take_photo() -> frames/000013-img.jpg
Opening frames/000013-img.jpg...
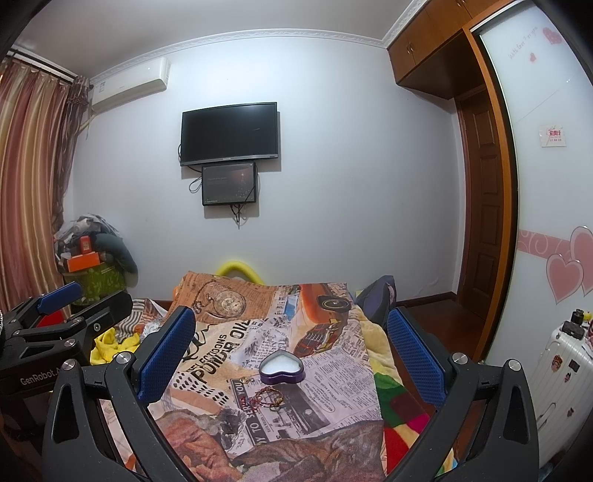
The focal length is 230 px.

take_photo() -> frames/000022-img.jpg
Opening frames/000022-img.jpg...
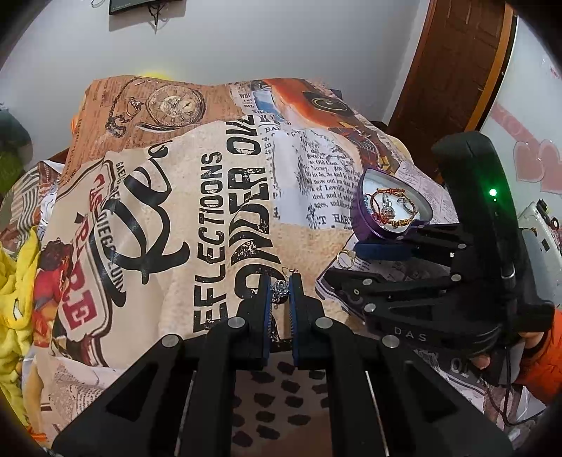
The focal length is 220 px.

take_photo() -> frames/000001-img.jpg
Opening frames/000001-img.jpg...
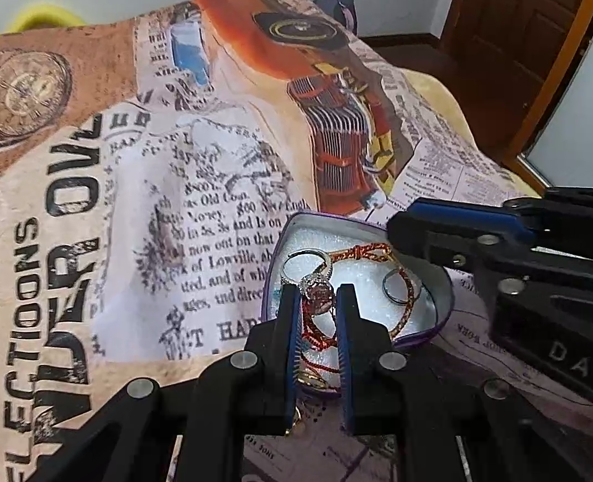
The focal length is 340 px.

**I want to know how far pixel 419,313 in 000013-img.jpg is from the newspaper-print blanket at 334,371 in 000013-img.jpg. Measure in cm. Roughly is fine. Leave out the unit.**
168

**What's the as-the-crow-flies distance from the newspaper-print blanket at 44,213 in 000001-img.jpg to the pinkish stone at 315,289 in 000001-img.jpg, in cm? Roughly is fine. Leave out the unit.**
18

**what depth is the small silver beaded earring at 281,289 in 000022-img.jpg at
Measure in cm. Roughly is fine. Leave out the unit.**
13

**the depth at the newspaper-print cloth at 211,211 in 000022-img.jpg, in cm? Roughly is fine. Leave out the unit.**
19

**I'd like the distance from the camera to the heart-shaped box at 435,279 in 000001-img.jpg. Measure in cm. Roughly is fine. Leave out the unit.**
17

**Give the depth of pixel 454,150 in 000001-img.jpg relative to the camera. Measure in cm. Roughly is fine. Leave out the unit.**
29

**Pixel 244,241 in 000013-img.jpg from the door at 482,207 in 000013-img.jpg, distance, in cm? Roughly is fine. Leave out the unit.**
202

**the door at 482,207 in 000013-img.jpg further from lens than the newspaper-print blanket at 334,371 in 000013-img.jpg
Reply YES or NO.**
YES.

